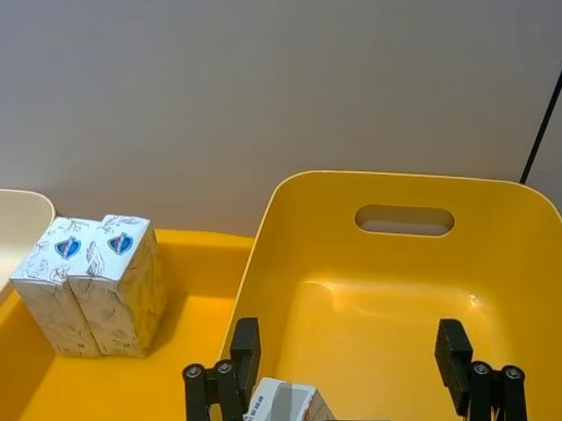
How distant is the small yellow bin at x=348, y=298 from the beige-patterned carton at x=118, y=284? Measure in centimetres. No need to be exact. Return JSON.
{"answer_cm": 19}
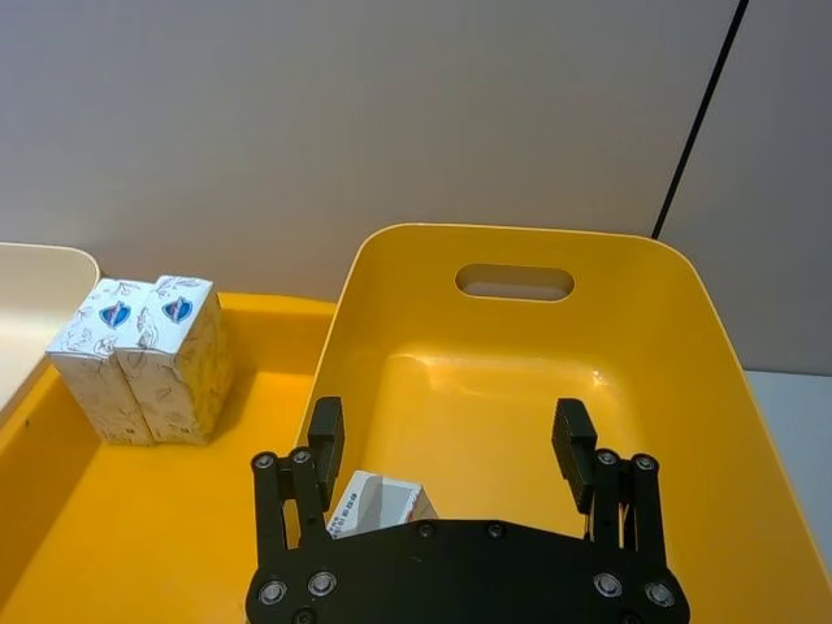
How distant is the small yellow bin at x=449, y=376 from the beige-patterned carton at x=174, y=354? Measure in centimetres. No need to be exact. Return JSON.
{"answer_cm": 19}
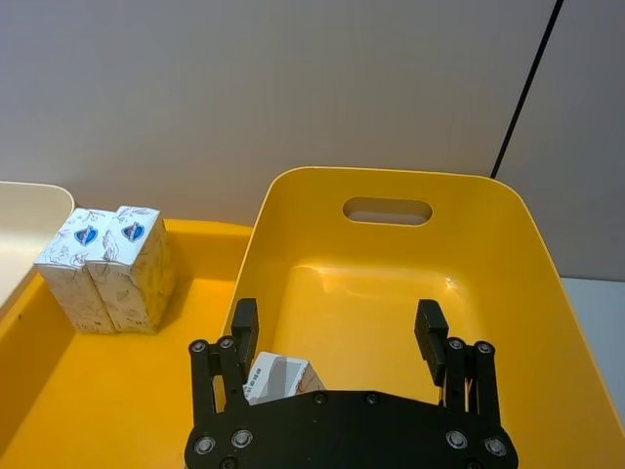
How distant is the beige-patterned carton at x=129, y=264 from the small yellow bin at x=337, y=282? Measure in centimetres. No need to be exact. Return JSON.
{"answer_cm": 19}
